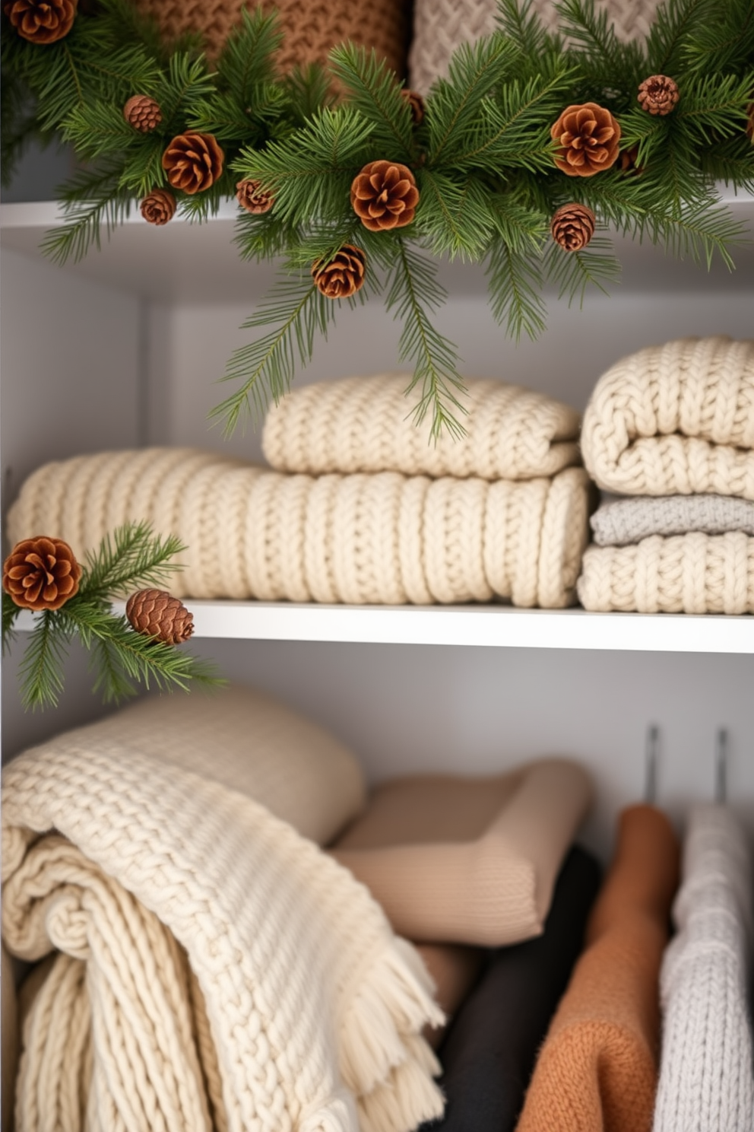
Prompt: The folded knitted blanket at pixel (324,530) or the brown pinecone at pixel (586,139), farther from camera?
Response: The folded knitted blanket

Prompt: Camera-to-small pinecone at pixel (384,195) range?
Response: 1029 millimeters

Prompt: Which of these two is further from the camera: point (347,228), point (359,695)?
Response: Point (359,695)

